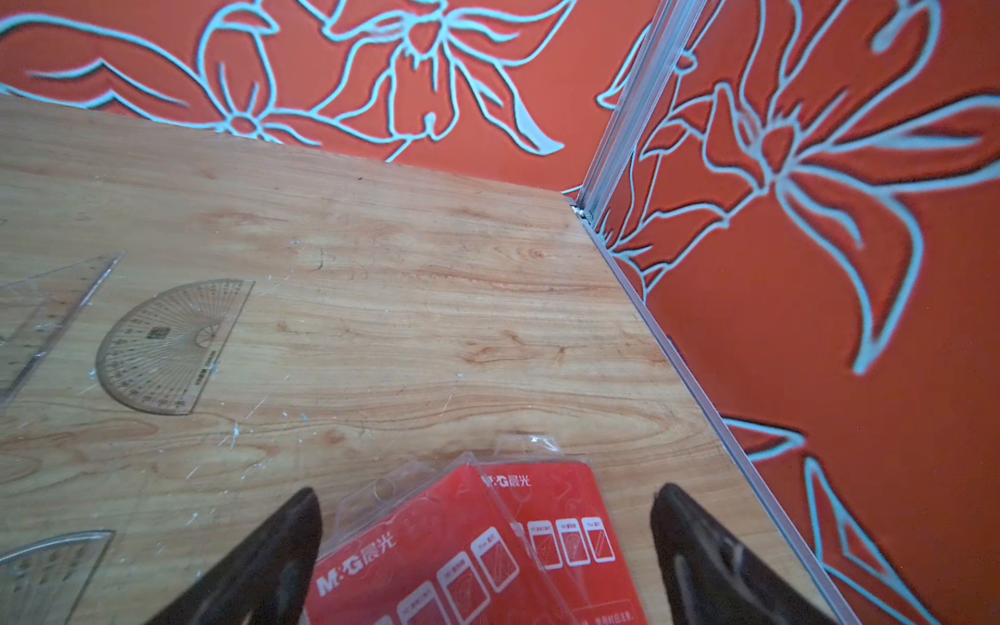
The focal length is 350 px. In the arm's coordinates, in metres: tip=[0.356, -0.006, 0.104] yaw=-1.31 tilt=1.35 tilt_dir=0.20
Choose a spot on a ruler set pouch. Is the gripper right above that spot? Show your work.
Ruler set pouch: pixel (425, 558)
Spot straight below the gripper: (447, 584)
Offset right in the image ~ -0.009 m
Offset up in the image ~ 0.008 m
Image right, in the arm's axes = (cos(yaw), sin(yaw)) = (cos(-1.31), sin(-1.31)) = (0.258, -0.966)
Image up, in the arm's axes = (-sin(yaw), cos(yaw)) = (0.966, 0.258)
Move = offset right * image right + offset up * image up = -0.009 * (0.258, -0.966) + 0.008 * (0.966, 0.258) = (0.005, 0.011) m
New position = tip + move = (0.356, -0.006) + (0.005, 0.011) = (0.361, 0.005) m
Length of the move = sqrt(0.005**2 + 0.011**2) = 0.012 m
Lined up (within 0.02 m)? 0.012 < 0.02, so yes
